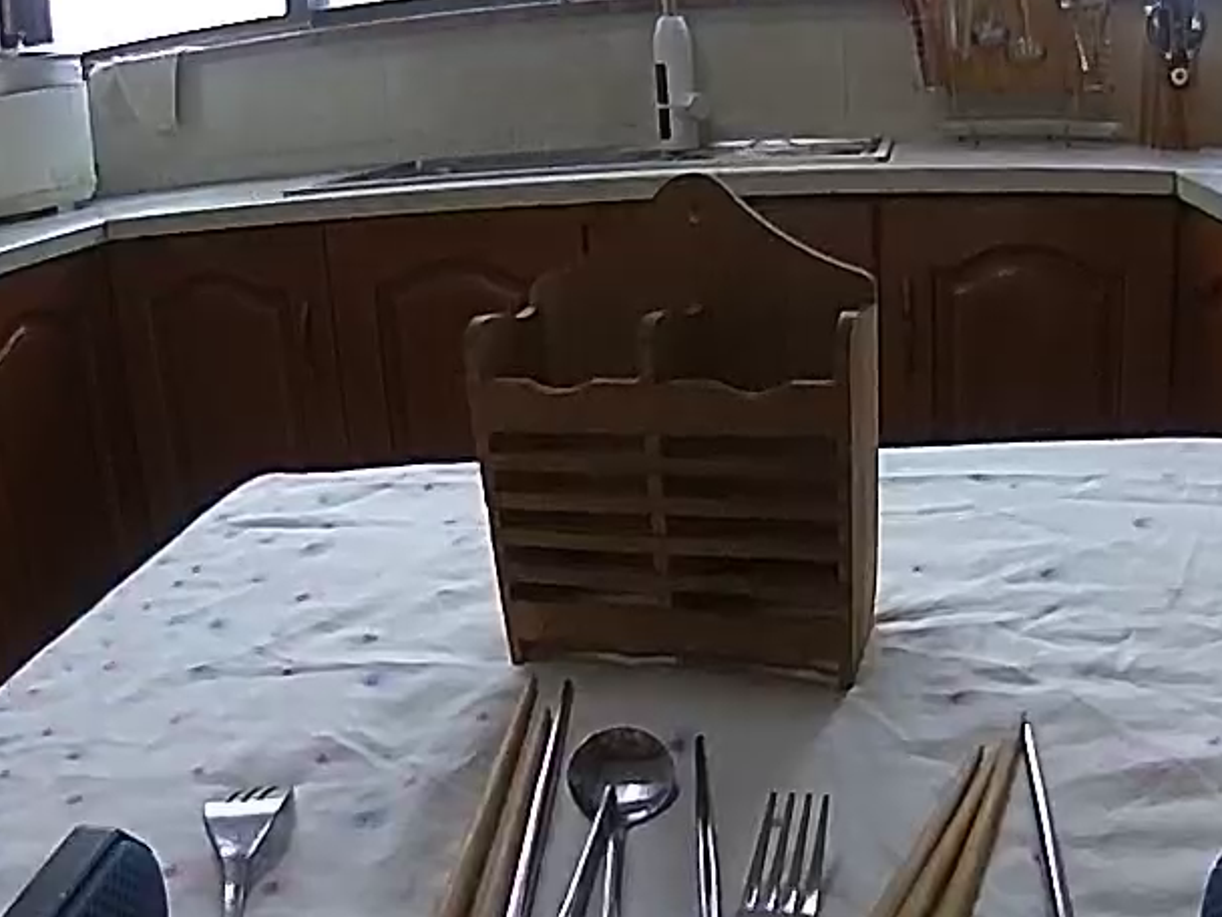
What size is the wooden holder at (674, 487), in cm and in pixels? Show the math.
Real size ≈ 19.4 cm
Edge pixels: (668, 662), (675, 175)
Size in the image = √((675 − 668)² + (662 − 175)²) = 487 px
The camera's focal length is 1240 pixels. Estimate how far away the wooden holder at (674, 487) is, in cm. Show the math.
Depth = focal length × real size / size in the image = 1240 × 19.4 / 487 = 49.4 cm
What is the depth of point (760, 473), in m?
0.446
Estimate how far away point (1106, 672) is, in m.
0.447
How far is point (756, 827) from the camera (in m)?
0.378
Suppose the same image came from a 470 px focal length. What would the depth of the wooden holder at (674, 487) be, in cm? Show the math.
Depth = focal length × real size / size in the image = 470 × 19.4 / 487 = 18.7 cm
